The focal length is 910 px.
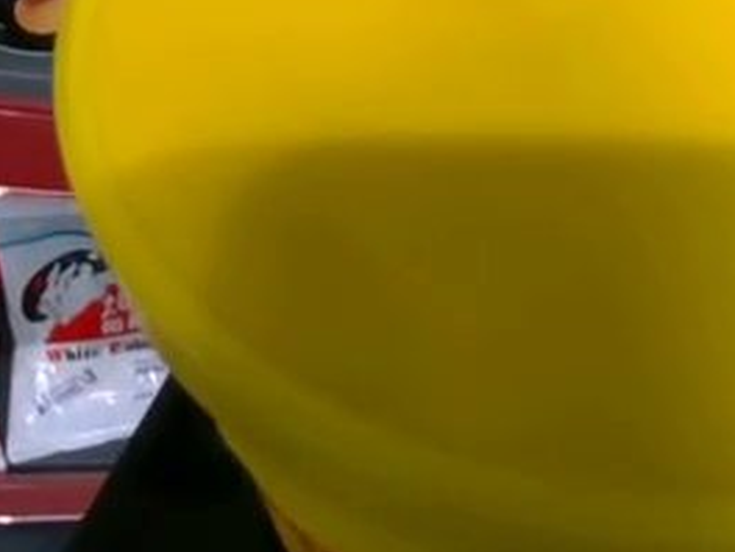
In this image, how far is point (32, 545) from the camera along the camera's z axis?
3.385 feet

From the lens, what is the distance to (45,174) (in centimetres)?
36.3

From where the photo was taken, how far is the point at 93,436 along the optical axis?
2.310 ft

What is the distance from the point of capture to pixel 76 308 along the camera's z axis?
71.7 centimetres
